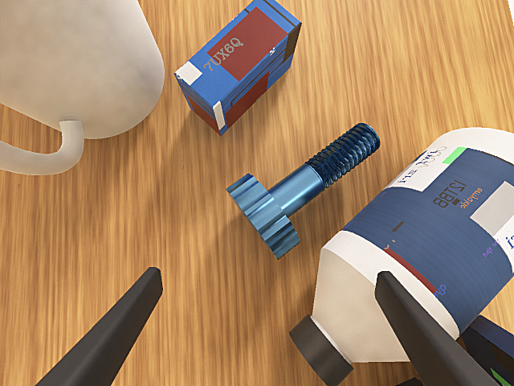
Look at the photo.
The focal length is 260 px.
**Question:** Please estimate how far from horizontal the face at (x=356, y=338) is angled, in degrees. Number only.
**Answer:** 37

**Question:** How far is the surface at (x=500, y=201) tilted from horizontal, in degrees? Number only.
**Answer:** 10

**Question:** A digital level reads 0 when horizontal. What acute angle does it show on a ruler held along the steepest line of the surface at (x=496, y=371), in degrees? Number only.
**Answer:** 76

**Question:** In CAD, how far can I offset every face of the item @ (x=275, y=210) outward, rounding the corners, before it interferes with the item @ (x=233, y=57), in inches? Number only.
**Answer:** 1.4

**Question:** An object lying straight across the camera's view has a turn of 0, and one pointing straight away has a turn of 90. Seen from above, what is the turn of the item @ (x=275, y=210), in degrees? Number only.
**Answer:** 37

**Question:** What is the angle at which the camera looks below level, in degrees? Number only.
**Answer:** 82

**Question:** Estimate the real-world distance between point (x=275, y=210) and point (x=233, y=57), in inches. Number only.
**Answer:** 3.3

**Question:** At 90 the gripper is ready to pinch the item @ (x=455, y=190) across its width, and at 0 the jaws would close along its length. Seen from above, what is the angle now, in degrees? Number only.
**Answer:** 42

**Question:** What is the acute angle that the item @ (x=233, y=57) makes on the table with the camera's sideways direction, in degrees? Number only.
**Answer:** 47

